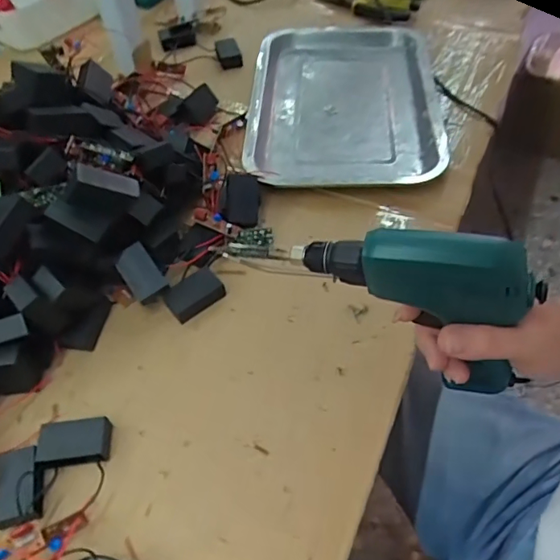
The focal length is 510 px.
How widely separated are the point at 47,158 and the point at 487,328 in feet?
1.17

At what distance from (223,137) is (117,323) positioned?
0.26 metres

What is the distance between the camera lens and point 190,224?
49.0 centimetres

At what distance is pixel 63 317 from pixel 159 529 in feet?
0.58

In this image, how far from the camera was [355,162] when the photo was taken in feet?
1.79

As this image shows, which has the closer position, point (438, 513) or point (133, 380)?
point (133, 380)

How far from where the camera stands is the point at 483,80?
63.3 cm

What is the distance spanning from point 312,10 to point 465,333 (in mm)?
673

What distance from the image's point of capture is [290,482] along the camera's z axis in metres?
0.35

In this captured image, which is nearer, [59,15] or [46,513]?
[46,513]

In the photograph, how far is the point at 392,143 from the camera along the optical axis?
56.4 centimetres

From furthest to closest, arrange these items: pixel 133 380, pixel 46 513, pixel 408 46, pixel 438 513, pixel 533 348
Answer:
pixel 408 46
pixel 438 513
pixel 133 380
pixel 46 513
pixel 533 348

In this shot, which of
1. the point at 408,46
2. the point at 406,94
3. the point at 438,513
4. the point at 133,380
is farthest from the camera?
the point at 408,46

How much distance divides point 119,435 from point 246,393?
0.10 m

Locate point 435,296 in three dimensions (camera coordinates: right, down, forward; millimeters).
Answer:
(88, 9, 286)

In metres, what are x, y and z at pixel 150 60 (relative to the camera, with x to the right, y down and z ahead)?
(-0.164, -0.279, 0.646)

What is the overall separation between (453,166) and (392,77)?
16.7 cm

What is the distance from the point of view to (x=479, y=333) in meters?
0.29

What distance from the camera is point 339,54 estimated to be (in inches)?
27.02

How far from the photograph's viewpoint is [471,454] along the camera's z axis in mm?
510

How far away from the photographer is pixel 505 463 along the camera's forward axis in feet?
1.63

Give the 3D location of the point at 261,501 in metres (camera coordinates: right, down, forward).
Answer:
(-0.012, 0.152, 0.348)

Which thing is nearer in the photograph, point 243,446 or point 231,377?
point 243,446
